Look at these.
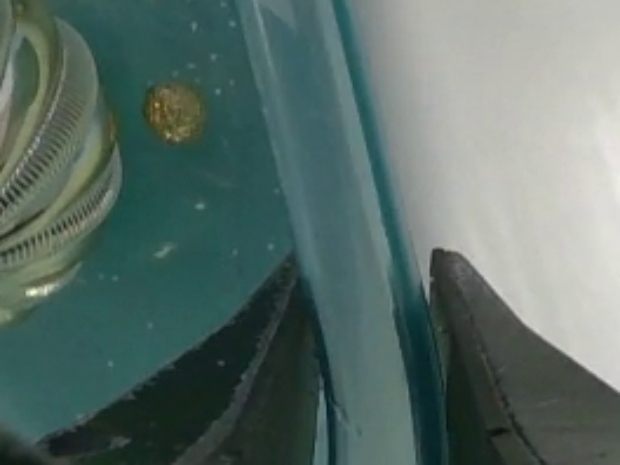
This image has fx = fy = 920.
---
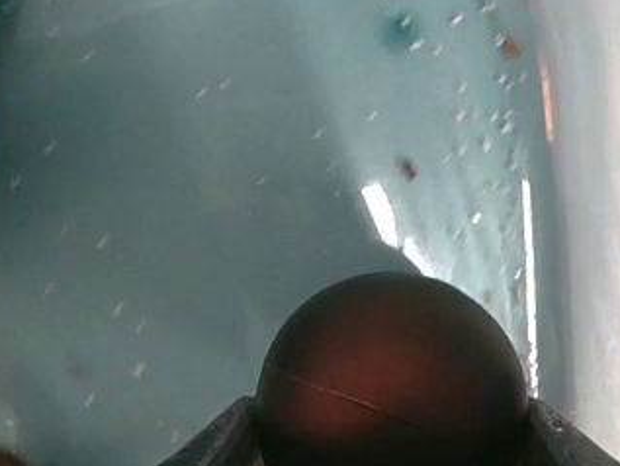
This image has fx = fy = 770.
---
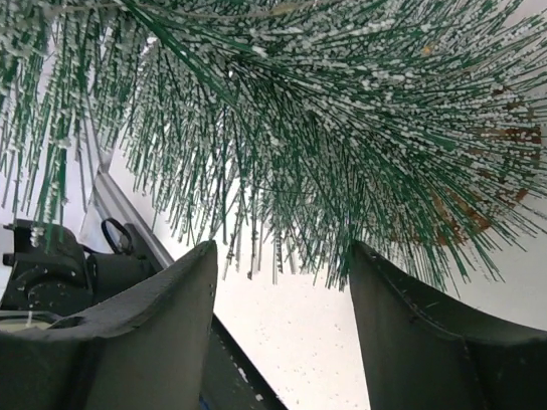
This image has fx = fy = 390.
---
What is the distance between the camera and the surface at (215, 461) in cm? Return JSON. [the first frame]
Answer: {"answer_cm": 7.2}
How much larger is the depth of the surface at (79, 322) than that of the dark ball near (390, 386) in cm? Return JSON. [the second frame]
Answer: {"answer_cm": 4.7}
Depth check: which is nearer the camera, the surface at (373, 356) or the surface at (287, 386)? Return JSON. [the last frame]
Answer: {"answer": "surface at (373, 356)"}
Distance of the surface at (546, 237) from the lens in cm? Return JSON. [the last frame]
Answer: {"answer_cm": 17.1}
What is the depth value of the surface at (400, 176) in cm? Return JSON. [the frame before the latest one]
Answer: {"answer_cm": 16.5}
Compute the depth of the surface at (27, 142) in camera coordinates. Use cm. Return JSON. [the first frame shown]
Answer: {"answer_cm": 16.4}
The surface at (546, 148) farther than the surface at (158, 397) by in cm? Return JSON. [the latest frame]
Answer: {"answer_cm": 9.6}
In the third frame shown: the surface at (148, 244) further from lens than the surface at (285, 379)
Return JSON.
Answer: {"answer": true}
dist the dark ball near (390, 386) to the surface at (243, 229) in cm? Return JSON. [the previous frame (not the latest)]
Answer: {"answer_cm": 6.0}
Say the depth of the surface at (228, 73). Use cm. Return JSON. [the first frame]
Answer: {"answer_cm": 20.7}
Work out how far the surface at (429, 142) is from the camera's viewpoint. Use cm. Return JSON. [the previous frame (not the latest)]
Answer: {"answer_cm": 16.5}
